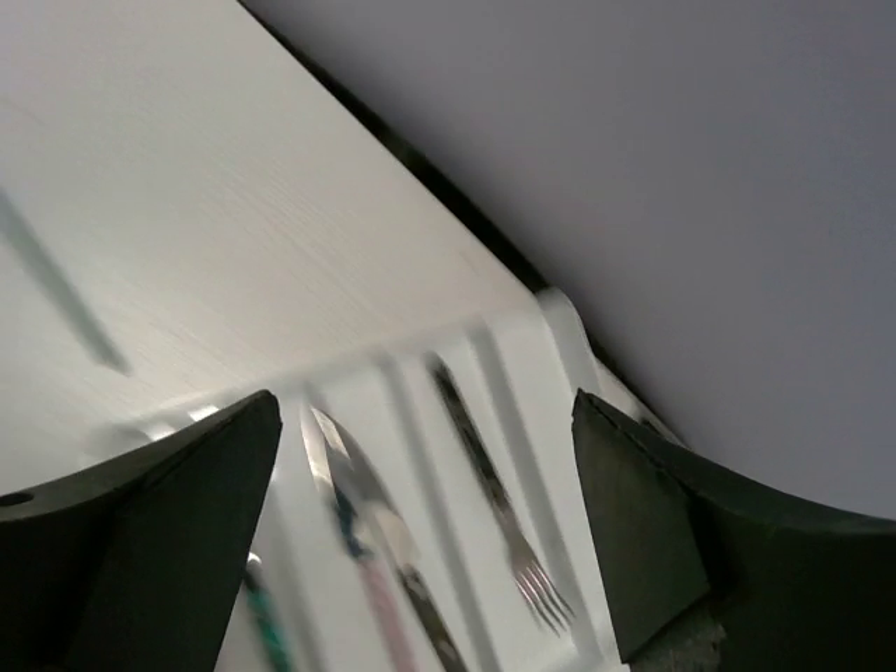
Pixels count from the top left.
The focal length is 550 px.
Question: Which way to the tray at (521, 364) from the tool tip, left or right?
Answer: right

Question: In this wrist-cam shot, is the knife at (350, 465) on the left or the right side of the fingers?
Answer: left

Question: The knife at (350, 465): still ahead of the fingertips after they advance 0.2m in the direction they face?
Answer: no

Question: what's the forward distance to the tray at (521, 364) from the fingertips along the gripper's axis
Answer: 7.6in

